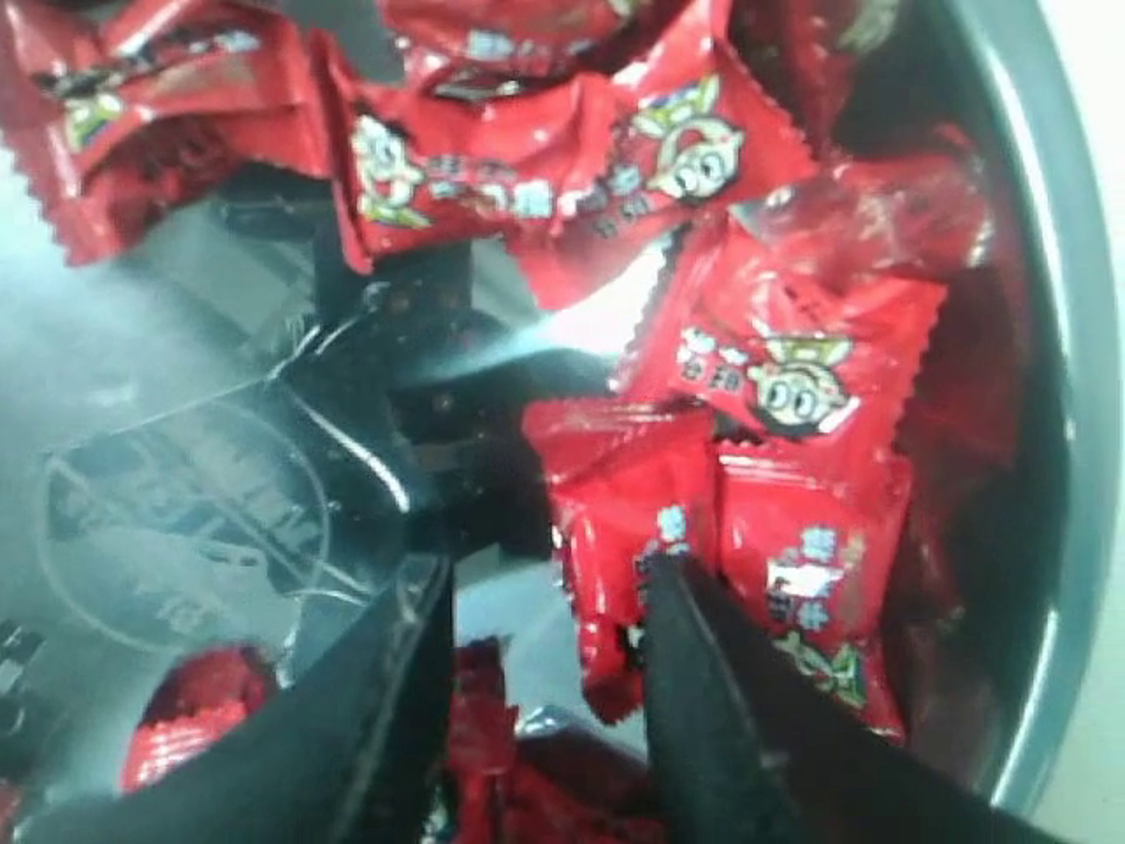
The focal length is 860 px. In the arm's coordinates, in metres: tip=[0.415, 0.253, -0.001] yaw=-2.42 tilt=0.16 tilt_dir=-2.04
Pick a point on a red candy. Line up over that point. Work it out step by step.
Red candy: pixel (630, 470)
Spot straight below the gripper: (556, 618)
Gap right in the image ≈ 0.008 m
Gap up in the image ≈ 0.023 m
Image right, in the arm's axes = (cos(yaw), sin(yaw)) = (cos(-2.42), sin(-2.42)) = (-0.751, -0.661)
Image up, in the arm's axes = (-sin(yaw), cos(yaw)) = (0.661, -0.751)
Move = gap right × image right + gap up × image up = 0.008 × (-0.751, -0.661) + 0.023 × (0.661, -0.751) = (0.009, -0.023) m
Target = tip + move = (0.415, 0.253) + (0.009, -0.023) = (0.424, 0.230) m
Distance to move = √(0.009² + (-0.023)²) = 0.025 m
Lined up before the move (within 0.02 m)? 0.025 ≥ 0.02, so no
